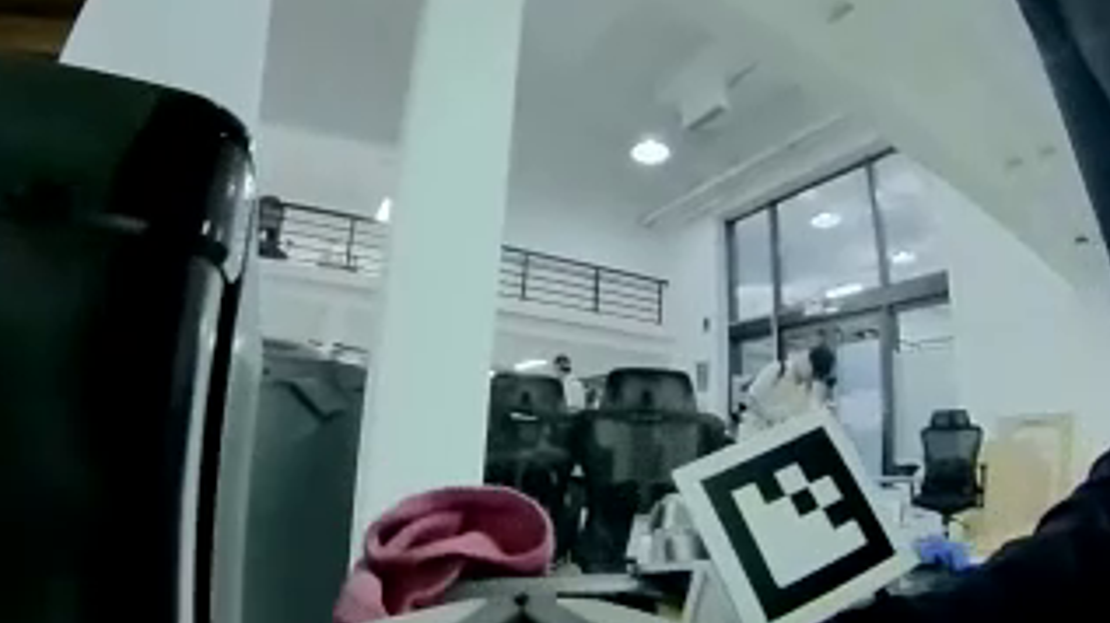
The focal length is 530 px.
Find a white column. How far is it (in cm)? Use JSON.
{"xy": [418, 432], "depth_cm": 95.1}
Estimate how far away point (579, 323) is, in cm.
758.3
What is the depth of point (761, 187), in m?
6.668
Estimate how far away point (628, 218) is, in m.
7.910
